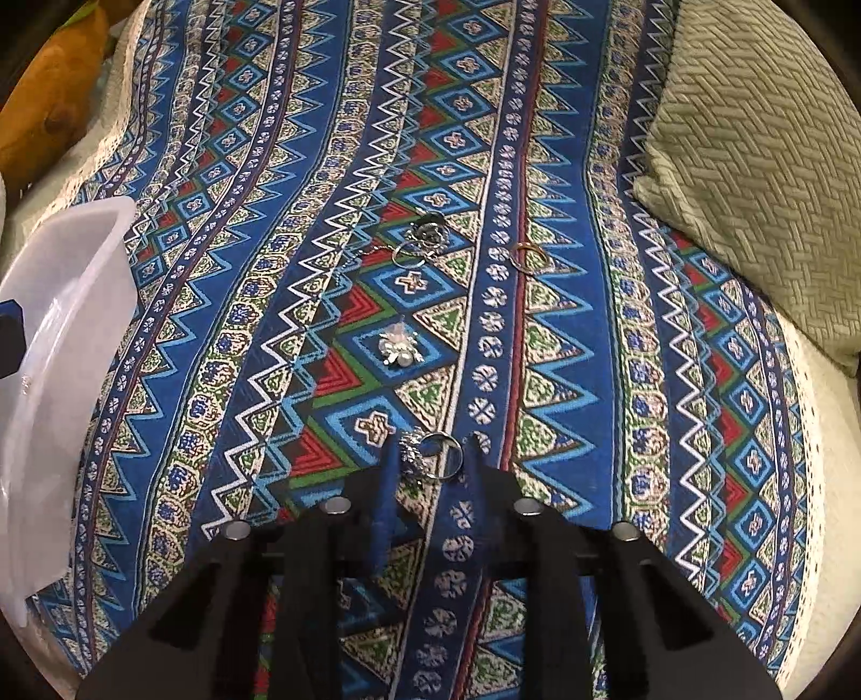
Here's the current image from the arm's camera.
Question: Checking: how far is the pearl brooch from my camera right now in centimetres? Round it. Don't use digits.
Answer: Fourteen centimetres.

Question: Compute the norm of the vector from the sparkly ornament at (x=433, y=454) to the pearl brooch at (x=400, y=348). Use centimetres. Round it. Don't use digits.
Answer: Five centimetres.

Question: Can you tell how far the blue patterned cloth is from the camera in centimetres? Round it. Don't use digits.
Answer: Fifteen centimetres.

